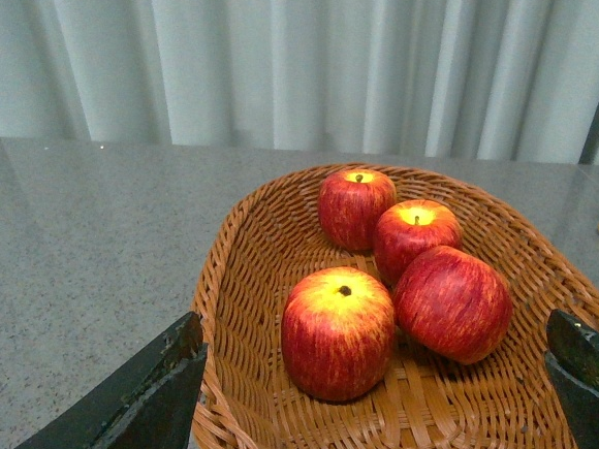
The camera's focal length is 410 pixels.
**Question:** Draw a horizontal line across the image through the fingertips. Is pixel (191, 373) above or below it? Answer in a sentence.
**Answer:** Pixel (191, 373) appears below the fingertips in the image.

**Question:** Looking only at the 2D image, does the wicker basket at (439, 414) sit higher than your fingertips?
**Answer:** No.

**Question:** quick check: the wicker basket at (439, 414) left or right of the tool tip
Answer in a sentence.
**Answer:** To center on the wicker basket, the arm must translate right.

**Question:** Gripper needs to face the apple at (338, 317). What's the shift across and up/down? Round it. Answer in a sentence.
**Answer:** Centering the claw on the apple at (338, 317) means moving it 1 centimetre to the left and 8 centimetres down.

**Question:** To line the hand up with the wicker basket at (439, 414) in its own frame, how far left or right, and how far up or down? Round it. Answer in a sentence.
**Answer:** The in-plane displacement from the gripper axis to the wicker basket at (439, 414) amounts to 5 centimetres right and 14 centimetres down.

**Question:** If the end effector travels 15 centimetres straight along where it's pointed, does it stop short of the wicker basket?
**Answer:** no

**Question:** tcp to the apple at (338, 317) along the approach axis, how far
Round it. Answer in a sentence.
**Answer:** In the pointing direction, the distance still to close between the jaws and the apple at (338, 317) is 9 centimetres.

